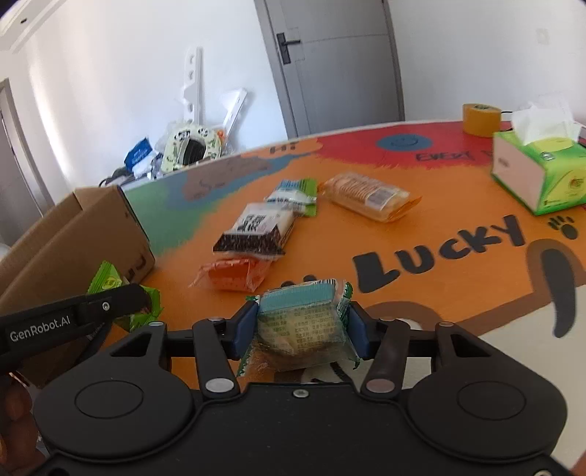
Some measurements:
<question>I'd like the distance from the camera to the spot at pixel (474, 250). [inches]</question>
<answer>About 7.5 inches.</answer>
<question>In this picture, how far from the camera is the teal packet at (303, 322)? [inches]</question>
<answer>About 4.8 inches.</answer>
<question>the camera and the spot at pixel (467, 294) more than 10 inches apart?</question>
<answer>No.</answer>
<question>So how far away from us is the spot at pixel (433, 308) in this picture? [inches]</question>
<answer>About 6.4 inches.</answer>
